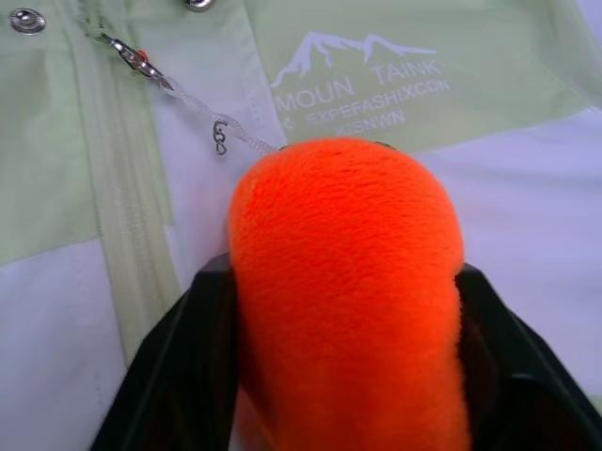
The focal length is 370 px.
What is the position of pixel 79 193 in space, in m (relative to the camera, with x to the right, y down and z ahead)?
(-0.061, -0.009, 0.104)

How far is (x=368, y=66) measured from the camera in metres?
0.132

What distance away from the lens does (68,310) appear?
3.64 inches

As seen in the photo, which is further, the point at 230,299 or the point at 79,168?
the point at 79,168

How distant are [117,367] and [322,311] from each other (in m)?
0.056

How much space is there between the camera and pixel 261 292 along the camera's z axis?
0.073m

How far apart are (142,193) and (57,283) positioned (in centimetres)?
3.2

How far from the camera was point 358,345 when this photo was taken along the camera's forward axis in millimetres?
66

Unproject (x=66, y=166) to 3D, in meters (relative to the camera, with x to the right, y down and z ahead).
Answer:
(-0.066, -0.017, 0.106)

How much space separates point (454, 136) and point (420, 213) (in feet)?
0.222

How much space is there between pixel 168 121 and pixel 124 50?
0.092 ft

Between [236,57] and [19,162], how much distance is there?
75 millimetres

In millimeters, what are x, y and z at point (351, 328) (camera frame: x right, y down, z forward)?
(10, 19, 67)

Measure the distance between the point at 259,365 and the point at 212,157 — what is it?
2.55 inches

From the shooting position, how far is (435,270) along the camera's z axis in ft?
0.231

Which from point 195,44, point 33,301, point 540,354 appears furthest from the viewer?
point 195,44

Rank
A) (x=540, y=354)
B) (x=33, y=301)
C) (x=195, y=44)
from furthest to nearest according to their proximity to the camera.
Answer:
(x=195, y=44), (x=33, y=301), (x=540, y=354)

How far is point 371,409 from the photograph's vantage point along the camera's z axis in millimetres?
66

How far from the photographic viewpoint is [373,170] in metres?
0.076

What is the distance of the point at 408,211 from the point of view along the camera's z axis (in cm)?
7.2

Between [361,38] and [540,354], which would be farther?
[361,38]

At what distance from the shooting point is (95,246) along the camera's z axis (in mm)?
100

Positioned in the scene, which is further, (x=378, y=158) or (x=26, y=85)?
(x=26, y=85)
